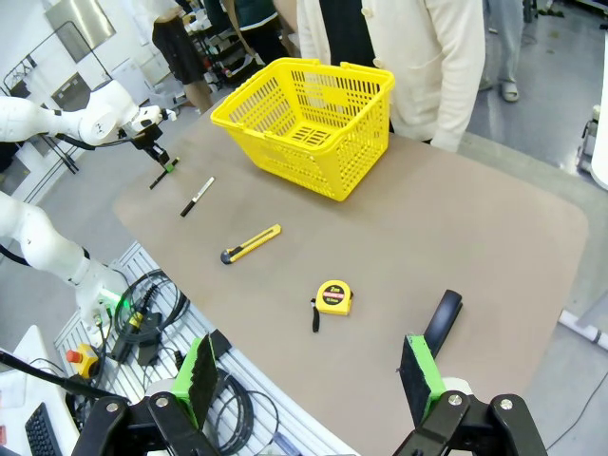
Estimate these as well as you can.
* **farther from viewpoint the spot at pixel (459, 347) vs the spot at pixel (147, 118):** the spot at pixel (147, 118)
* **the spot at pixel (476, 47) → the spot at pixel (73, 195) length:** 3763 mm
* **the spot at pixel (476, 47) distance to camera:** 574 mm
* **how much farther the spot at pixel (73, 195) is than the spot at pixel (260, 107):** 2266 mm
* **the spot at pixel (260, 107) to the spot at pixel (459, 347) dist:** 688 mm
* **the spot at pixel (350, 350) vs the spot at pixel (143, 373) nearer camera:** the spot at pixel (350, 350)
